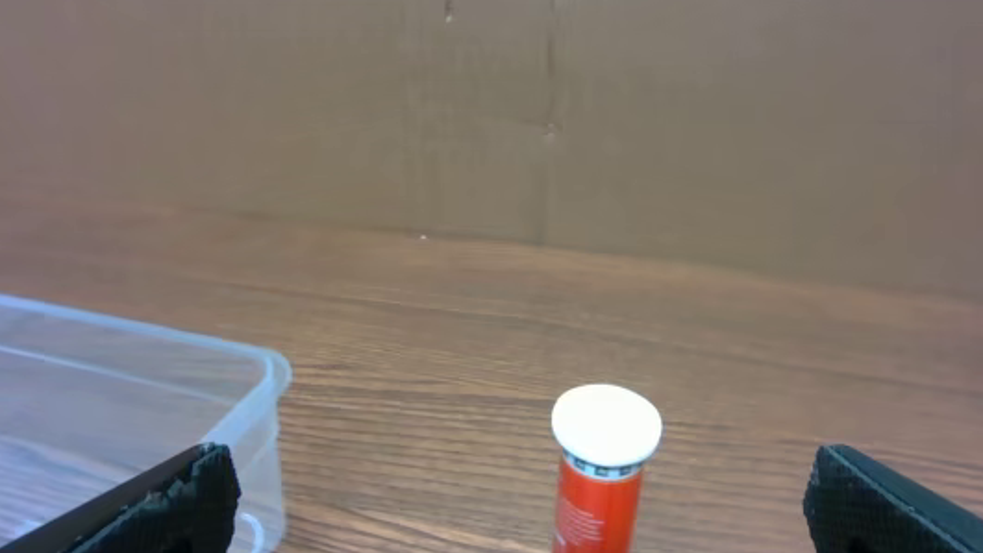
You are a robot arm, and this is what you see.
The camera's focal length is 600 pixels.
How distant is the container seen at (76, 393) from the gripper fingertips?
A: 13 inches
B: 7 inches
A: 13 inches
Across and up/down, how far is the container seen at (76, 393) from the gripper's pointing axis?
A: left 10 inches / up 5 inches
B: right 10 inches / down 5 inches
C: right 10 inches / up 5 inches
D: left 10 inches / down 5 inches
D: left 10 inches / down 5 inches
